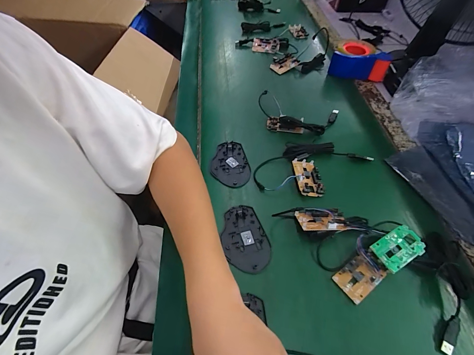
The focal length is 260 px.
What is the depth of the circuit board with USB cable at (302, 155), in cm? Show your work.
Endpoints: (260, 190), (372, 157)
Actual size ~ 22.2 cm
Size in the image = sqrt((372 - 260)**2 + (190 - 157)**2) = 117 px
Depth = focal length * actual size / size in the image = 260 * 22.2 / 117 = 49.3 cm
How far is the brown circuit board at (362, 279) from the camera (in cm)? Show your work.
Endpoints: (348, 297), (381, 265)
Actual size ~ 6.6 cm
Size in the image = sqrt((381 - 348)**2 + (297 - 265)**2) = 46 px
Depth = focal length * actual size / size in the image = 260 * 6.6 / 46 = 37.3 cm
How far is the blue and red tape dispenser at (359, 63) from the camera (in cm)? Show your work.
Endpoints: (330, 61), (391, 61)
Actual size ~ 16.6 cm
Size in the image = 391 - 330 = 61 px
Depth = focal length * actual size / size in the image = 260 * 16.6 / 61 = 70.8 cm
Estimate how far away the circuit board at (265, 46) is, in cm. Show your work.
Endpoints: (252, 45), (279, 46)
Actual size ~ 8.4 cm
Size in the image = sqrt((279 - 252)**2 + (46 - 45)**2) = 27 px
Depth = focal length * actual size / size in the image = 260 * 8.4 / 27 = 80.9 cm
